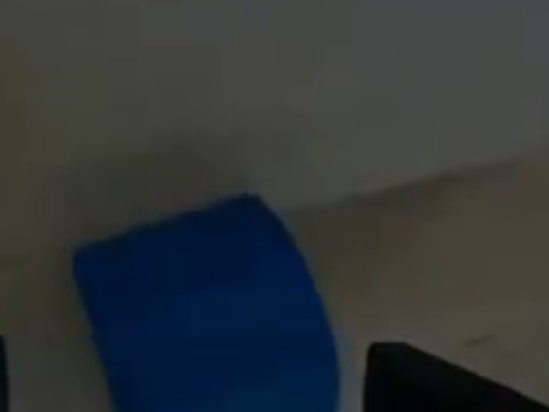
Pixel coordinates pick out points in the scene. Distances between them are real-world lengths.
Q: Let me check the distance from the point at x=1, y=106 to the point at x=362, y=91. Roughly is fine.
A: about 6 centimetres
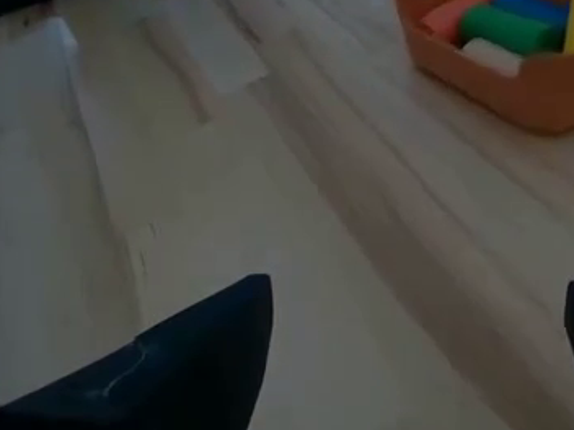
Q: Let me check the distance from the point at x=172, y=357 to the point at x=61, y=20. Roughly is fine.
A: about 57 centimetres
